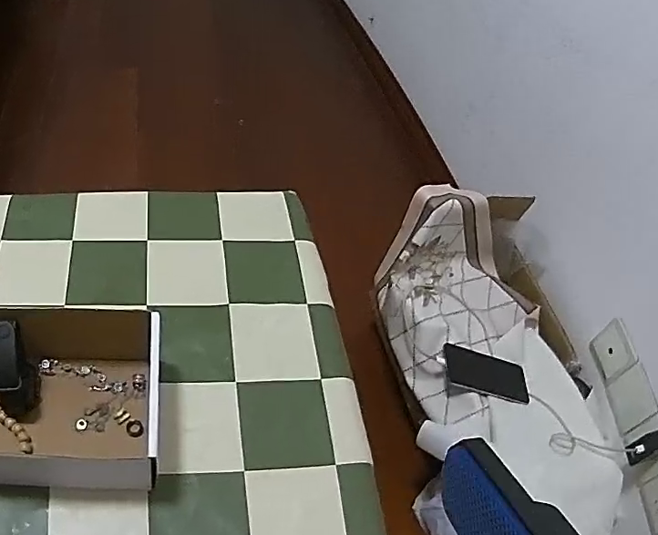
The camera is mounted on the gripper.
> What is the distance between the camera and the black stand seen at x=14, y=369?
About 357 millimeters from the camera.
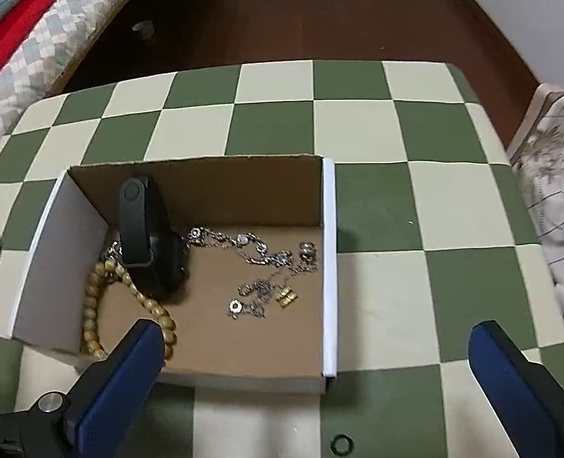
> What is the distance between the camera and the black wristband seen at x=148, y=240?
About 204 millimeters from the camera.
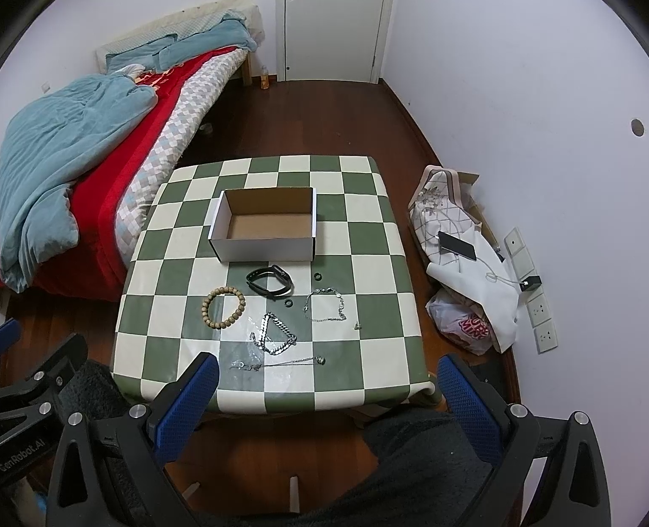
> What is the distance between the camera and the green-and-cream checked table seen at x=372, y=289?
About 443 millimeters from the camera.
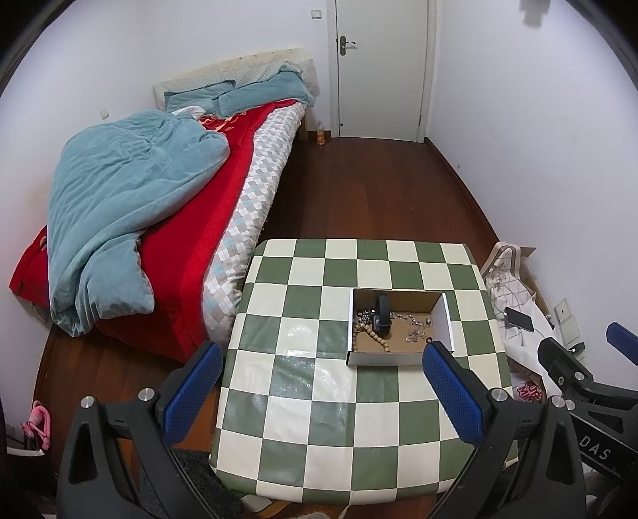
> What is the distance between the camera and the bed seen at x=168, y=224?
About 585 millimeters from the camera.
